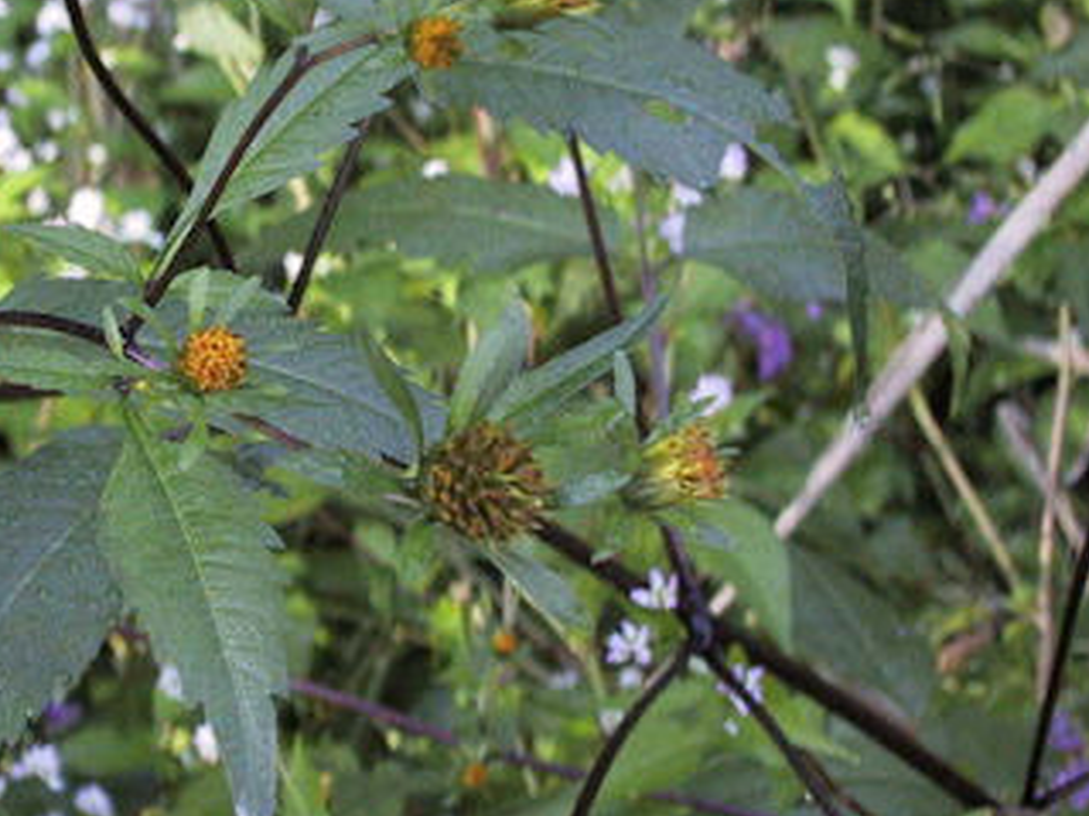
range to the yellow flower head at [483, 483] (inches): 13.9
camera depth of the leaf with toothed margin at [206, 599] (inches): 12.8
camera depth of the spot at [56, 493] (inches): 14.4
camera depth of the spot at [155, 390] (inches): 13.6
the spot at [384, 59] depth value (inches): 14.2
